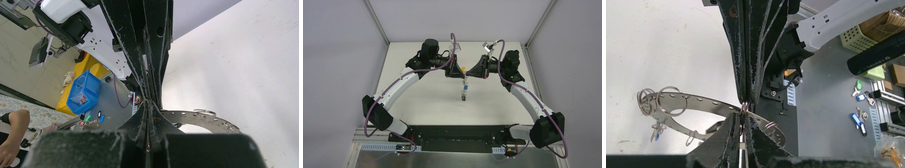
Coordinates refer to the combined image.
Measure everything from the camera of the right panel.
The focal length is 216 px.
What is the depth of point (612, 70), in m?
0.409
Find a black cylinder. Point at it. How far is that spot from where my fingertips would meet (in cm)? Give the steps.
Where the fingertips would meet: pixel (742, 118), depth ≈ 14.9 cm
Black cylinder: pixel (886, 50), depth ≈ 67.6 cm
Forward = object depth - fingertip depth = 67.6 - 14.9 = 52.7 cm
Right of the fingertips ≈ 45.1 cm
Down from the fingertips ≈ -15.0 cm
Distance = √(forward² + right² + down²) = √(52.7² + 45.1² + (-15.0)²) = 71.0 cm
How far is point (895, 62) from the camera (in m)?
2.884
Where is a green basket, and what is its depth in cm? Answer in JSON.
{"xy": [856, 37], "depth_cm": 74.7}
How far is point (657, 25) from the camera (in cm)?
48.5
